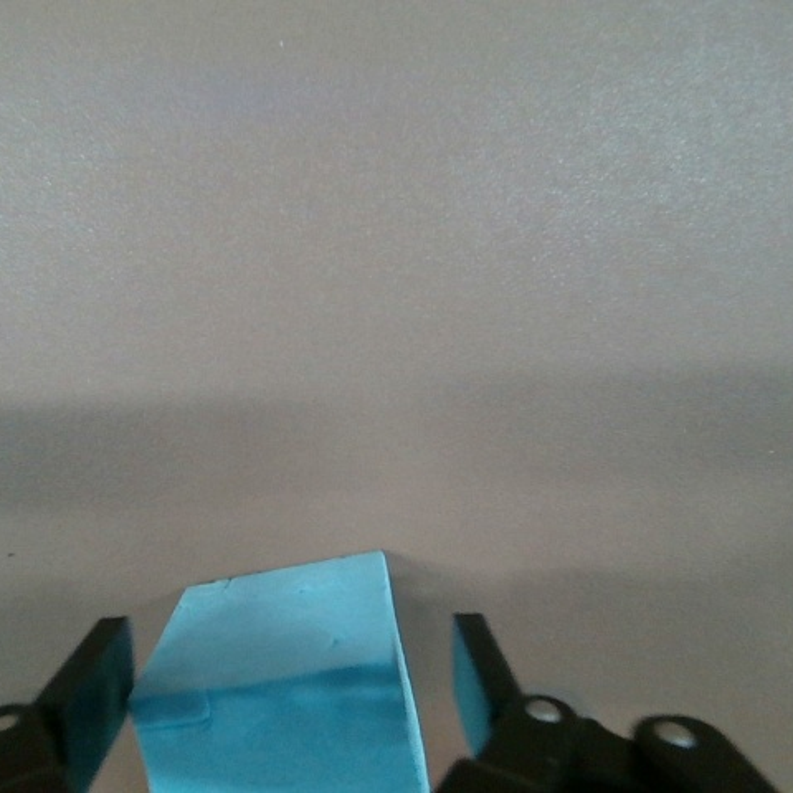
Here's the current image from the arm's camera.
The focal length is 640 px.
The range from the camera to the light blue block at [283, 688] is 128 mm.
